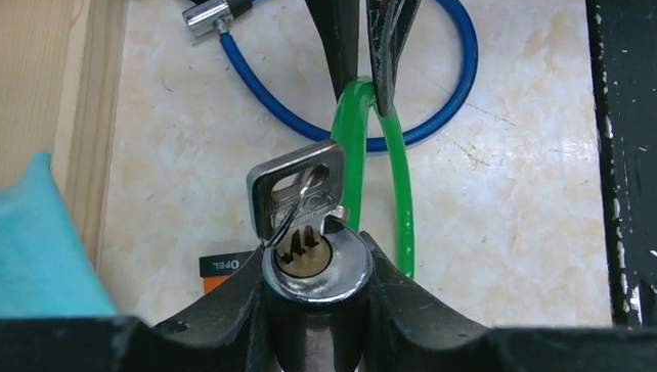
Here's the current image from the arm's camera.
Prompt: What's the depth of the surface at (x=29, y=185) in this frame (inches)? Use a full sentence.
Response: In camera coordinates, the surface at (x=29, y=185) has a depth of 12.7 inches.

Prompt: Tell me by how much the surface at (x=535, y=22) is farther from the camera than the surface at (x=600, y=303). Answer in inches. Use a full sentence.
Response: Compared with the surface at (x=600, y=303), the surface at (x=535, y=22) is farther from the lens by 2.2 inches.

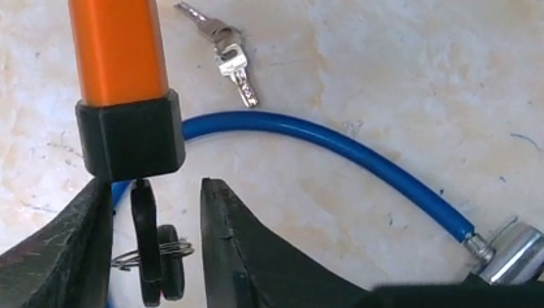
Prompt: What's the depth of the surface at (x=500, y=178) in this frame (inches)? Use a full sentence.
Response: In camera coordinates, the surface at (x=500, y=178) has a depth of 13.9 inches.

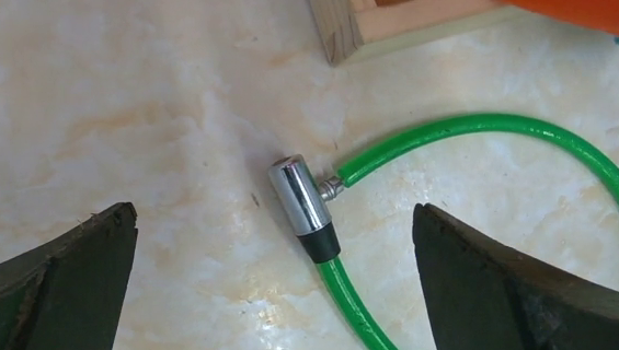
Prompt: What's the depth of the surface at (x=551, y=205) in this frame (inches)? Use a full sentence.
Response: In camera coordinates, the surface at (x=551, y=205) has a depth of 12.1 inches.

